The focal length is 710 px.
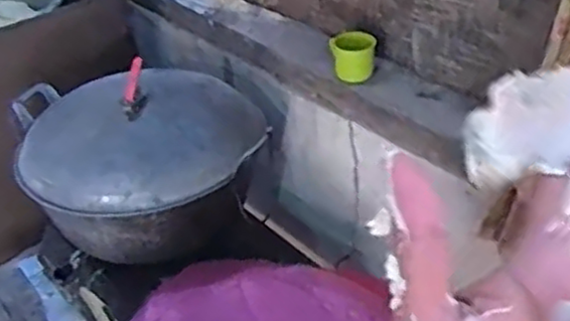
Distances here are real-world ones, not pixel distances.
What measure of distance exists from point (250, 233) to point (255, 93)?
1.406 ft

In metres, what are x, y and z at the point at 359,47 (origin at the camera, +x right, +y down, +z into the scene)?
(0.137, -0.208, 1.318)

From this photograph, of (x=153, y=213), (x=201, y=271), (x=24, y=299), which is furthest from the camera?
(x=24, y=299)

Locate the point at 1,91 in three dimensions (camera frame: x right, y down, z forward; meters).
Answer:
(-0.732, -0.179, 1.822)

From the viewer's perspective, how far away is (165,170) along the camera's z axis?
124.1 cm

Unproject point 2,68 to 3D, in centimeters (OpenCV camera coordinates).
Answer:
(-69.5, -22.6, 173.8)

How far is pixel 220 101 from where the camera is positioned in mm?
1358

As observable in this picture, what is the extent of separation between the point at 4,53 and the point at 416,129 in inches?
39.40

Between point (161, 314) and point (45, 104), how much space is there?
0.57 meters

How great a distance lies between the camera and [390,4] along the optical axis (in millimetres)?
1344

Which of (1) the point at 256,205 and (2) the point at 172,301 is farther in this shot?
(1) the point at 256,205

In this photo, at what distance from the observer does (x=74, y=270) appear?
4.761 ft

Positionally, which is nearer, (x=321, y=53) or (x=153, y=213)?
(x=153, y=213)

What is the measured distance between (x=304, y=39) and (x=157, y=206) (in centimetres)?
49.1

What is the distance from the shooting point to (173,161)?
1.25 meters

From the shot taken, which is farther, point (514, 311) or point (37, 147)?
point (37, 147)

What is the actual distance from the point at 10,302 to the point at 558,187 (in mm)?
1532

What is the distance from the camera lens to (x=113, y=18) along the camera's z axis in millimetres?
1699

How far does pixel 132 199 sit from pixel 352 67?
47.8cm

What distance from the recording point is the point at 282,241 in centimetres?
139.1

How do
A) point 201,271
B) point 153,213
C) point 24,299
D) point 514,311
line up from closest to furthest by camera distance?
point 514,311 < point 153,213 < point 201,271 < point 24,299

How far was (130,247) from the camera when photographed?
129.9cm

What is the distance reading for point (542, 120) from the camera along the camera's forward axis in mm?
250
